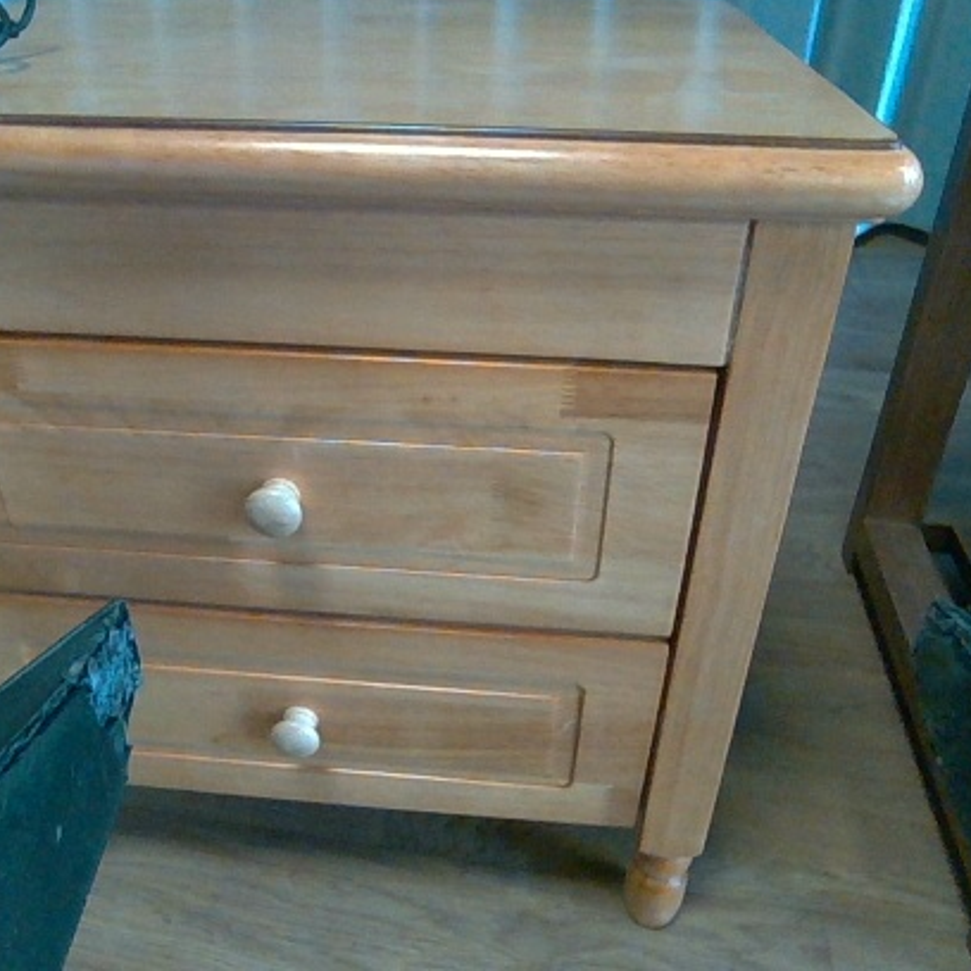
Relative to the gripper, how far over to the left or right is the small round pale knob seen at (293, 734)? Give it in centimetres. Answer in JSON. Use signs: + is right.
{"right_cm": -8.2}
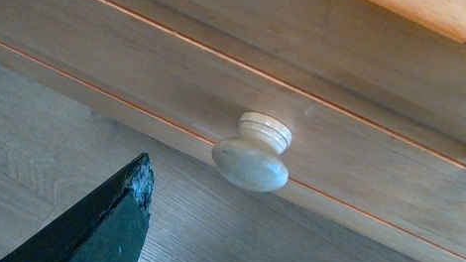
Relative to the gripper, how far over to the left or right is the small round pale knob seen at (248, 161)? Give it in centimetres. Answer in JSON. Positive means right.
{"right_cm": -1.5}
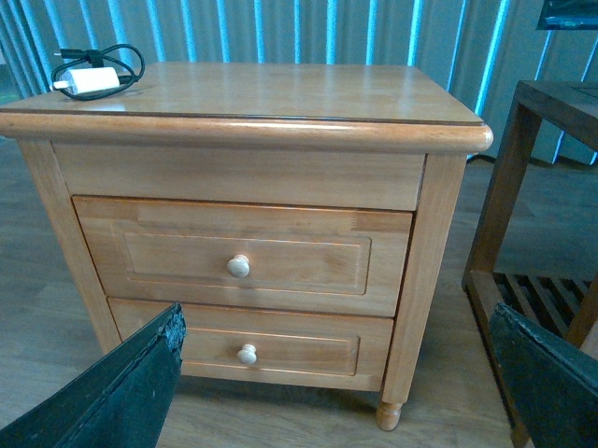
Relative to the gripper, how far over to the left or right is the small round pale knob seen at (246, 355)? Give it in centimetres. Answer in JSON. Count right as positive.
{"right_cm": -8.1}
